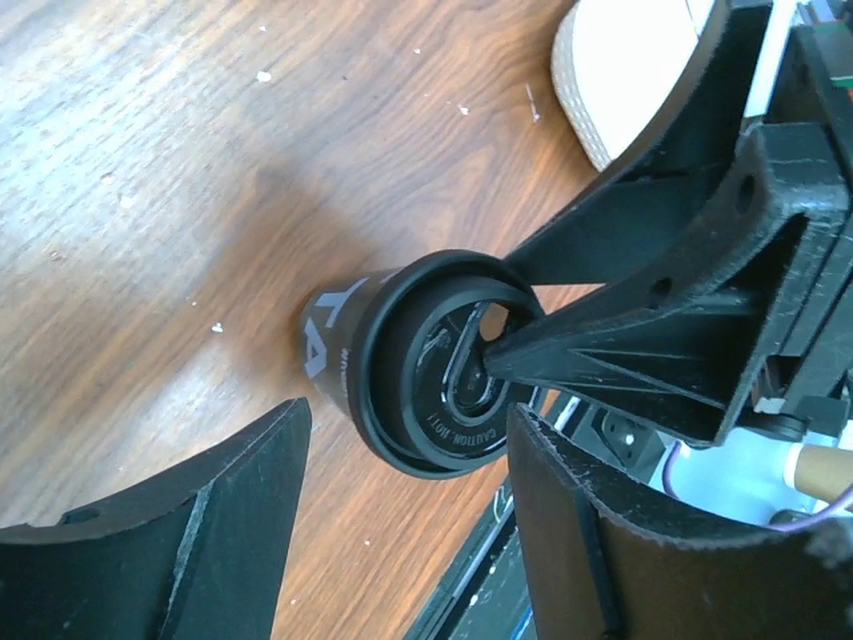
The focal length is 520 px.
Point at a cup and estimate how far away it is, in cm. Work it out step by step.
Position in the image: (424, 384)
Edge pixels: (400, 268), (467, 472)
Apparent size = sqrt((467 - 400)^2 + (472 - 268)^2) = 215 px
Real size: about 7.9 cm
Distance = focal length * real size / apparent size = 520 * 7.9 / 215 = 19.1 cm
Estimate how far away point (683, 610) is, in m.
0.054
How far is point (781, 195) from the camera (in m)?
0.092
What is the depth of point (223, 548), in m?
0.086
